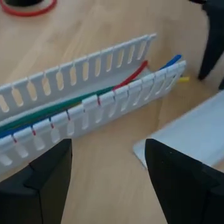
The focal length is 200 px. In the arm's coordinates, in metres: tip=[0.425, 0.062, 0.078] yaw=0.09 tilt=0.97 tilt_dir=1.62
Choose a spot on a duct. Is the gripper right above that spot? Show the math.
Duct: pixel (36, 103)
Going straight down, the gripper lands at: (100, 187)
Offset right in the image ≈ -0.062 m
Offset up in the image ≈ 0.076 m
Image right, in the arm's axes = (cos(yaw), sin(yaw)) = (cos(0.09), sin(0.09)) = (0.996, 0.090)
Image up, in the arm's axes = (-sin(yaw), cos(yaw)) = (-0.090, 0.996)
Move = offset right * image right + offset up * image up = -0.062 * (0.996, 0.090) + 0.076 * (-0.090, 0.996) = (-0.069, 0.070) m
Target = tip + move = (0.425, 0.062) + (-0.069, 0.070) = (0.356, 0.132) m
Distance to move = sqrt((-0.069)^2 + 0.070^2) = 0.098 m
Lined up (within 0.02 m)? 0.098 >= 0.02, so no
